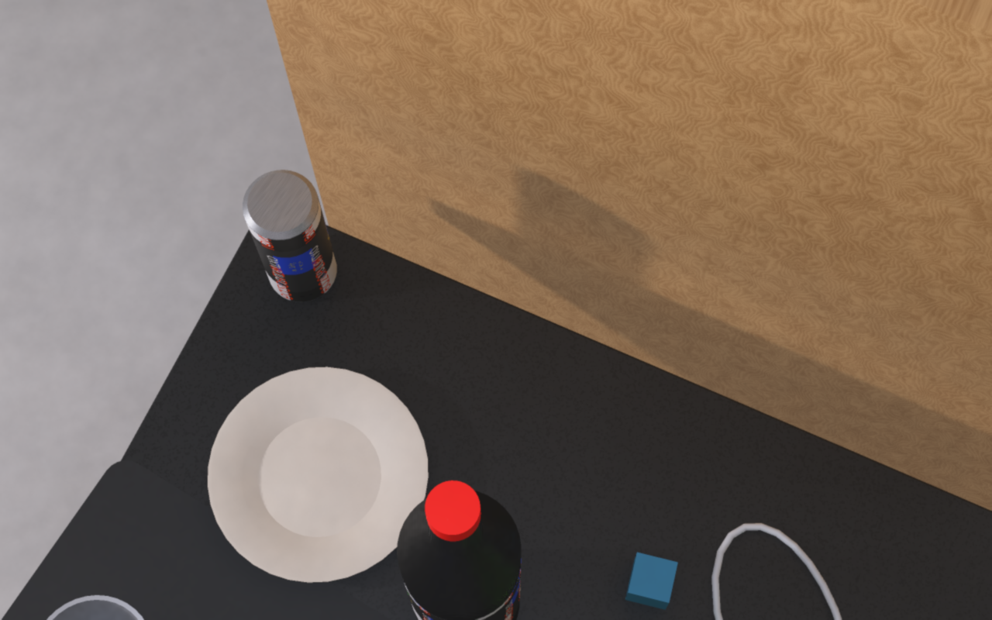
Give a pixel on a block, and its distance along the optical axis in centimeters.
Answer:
[651, 580], 113.0 centimeters

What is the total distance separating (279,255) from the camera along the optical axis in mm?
1140

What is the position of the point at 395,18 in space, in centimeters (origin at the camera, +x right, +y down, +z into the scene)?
(-6.6, -19.2, 106.1)

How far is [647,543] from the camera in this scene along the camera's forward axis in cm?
116.9

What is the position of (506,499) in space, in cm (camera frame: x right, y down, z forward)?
(0.8, 13.9, 118.1)

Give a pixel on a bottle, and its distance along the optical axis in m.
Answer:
[460,556], 0.922 m

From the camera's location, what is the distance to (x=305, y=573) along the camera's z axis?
114.8 cm

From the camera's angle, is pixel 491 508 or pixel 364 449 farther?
pixel 364 449

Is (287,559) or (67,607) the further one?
(287,559)

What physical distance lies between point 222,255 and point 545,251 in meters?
0.78

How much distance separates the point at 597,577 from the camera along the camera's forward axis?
116.1 cm

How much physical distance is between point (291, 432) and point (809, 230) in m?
0.41

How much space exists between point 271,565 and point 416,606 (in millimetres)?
164

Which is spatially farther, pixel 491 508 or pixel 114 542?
pixel 114 542

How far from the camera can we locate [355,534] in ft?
3.82

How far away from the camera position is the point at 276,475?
118.4 centimetres

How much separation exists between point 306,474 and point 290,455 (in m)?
0.02

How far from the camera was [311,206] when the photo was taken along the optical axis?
1.12m

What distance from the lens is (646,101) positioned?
101.2cm
